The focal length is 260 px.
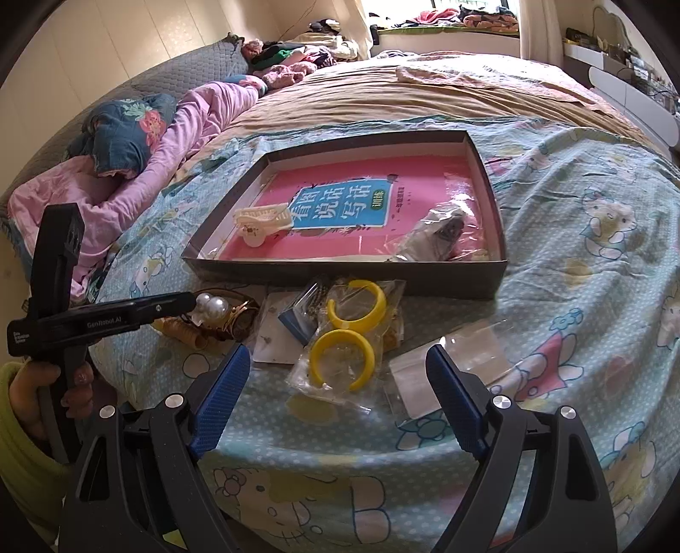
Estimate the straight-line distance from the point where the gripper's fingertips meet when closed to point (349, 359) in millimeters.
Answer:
18

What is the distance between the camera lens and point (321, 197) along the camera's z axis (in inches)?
11.78

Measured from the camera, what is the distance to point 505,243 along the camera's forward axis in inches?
5.87

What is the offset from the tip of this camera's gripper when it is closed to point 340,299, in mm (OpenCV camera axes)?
(1, -24, 41)

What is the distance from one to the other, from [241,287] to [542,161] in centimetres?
38.9

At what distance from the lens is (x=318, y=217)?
28.0cm

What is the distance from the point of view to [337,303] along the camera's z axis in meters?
0.170

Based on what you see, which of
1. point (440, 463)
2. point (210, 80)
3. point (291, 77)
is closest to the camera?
point (440, 463)

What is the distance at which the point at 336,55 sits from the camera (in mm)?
1587

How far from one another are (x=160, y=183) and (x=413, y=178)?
69.4 centimetres

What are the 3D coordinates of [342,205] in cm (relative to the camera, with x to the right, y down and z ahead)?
(0.5, -8.1, 27.8)

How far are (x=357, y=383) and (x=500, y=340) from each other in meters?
0.100

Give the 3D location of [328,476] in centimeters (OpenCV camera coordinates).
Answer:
(-0.5, 11.5, 12.1)

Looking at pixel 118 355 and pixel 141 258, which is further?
pixel 141 258

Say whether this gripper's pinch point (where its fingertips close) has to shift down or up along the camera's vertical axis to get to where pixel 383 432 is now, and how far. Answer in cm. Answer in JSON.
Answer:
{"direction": "down", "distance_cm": 5.2}

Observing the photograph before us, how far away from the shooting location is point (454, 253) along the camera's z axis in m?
0.200

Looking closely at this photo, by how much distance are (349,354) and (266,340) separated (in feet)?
0.253

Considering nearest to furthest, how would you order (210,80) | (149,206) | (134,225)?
1. (134,225)
2. (149,206)
3. (210,80)

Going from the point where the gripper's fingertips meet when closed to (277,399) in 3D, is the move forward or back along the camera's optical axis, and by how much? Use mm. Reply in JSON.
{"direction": "forward", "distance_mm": 33}

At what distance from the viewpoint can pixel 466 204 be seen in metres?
0.232

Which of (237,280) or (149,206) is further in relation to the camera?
(149,206)

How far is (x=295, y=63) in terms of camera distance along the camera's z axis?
1.440 meters

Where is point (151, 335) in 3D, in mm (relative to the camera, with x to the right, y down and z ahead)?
(-220, 66, 246)

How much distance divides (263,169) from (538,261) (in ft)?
1.247

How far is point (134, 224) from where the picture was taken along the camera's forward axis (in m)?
0.482

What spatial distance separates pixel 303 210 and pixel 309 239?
5.2 centimetres
